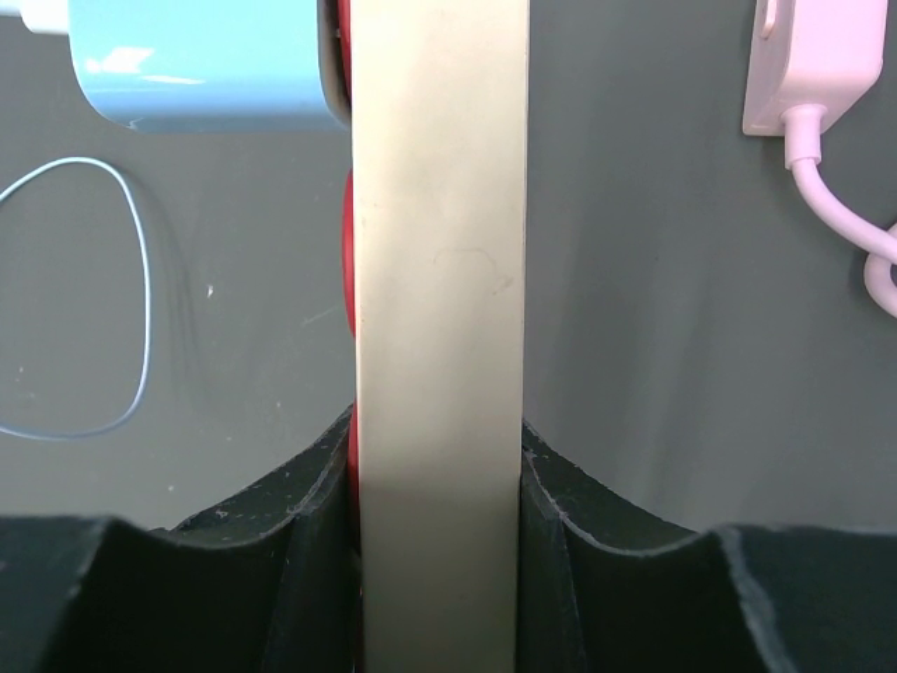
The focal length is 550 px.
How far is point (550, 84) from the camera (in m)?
0.244
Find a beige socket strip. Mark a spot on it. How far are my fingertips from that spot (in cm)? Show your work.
Where the fingertips would meet: at (434, 416), depth ≈ 14.9 cm
Beige socket strip: at (440, 76), depth ≈ 8.6 cm
Forward = object depth - fingertip depth = 8.6 - 14.9 = -6.3 cm
Right of the fingertips ≈ 0.3 cm
Down from the fingertips ≈ -6.2 cm
Distance = sqrt(forward^2 + right^2 + down^2) = sqrt((-6.3)^2 + 0.3^2 + (-6.2)^2) = 8.8 cm
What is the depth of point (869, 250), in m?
0.175
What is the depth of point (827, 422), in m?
0.191
